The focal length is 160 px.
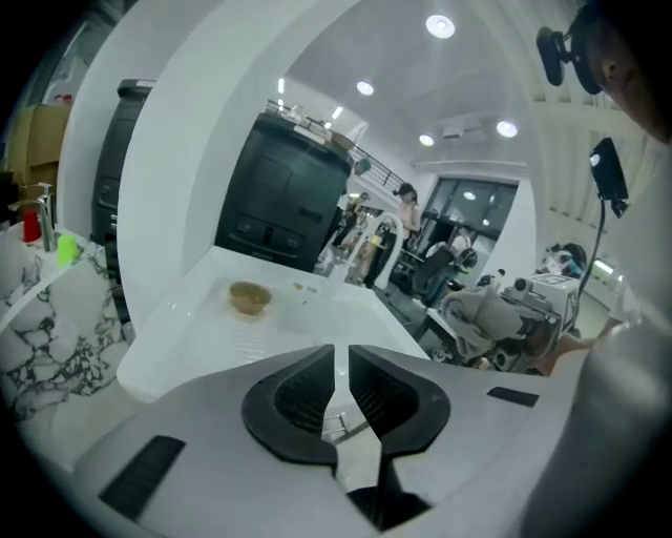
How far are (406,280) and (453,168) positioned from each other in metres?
5.212

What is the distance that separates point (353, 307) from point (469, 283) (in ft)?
15.038

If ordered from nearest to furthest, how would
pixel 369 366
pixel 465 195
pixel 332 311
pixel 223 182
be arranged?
pixel 369 366 → pixel 223 182 → pixel 332 311 → pixel 465 195

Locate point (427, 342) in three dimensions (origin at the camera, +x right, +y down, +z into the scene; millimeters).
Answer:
(700, 590, 1124)

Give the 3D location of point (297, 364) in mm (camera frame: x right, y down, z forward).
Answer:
(-23, 51, 76)

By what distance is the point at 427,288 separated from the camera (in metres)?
1.713

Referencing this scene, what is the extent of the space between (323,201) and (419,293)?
1.387 metres

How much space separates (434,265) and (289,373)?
173.6cm

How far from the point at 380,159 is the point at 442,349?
6.200 metres

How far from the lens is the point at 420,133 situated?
12.524ft

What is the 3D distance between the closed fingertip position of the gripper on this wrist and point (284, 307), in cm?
45.1

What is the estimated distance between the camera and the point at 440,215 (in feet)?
15.862

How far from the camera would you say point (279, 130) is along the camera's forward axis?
1.598 ft

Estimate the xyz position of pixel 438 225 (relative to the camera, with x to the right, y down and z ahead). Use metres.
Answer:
(3.290, -1.448, 4.799)

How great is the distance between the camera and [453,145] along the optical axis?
3.454m

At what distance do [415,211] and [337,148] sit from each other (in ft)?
4.840

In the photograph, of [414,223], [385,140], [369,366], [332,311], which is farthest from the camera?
[385,140]

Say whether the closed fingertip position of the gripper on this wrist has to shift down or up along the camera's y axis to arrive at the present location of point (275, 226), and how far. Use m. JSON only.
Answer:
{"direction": "up", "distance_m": 0.242}

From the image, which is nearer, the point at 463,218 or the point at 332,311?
the point at 332,311

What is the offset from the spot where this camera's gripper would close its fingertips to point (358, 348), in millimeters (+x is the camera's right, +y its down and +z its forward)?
(4, -1, -12)

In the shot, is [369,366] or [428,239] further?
[428,239]

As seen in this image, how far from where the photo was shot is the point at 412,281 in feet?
4.987

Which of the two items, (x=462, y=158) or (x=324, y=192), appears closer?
(x=324, y=192)

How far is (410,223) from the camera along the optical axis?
1.727 meters

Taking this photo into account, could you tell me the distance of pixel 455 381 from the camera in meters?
0.051

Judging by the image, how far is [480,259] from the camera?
11.595ft

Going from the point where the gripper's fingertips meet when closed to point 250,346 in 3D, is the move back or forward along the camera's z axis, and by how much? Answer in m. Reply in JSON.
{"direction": "forward", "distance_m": 0.202}
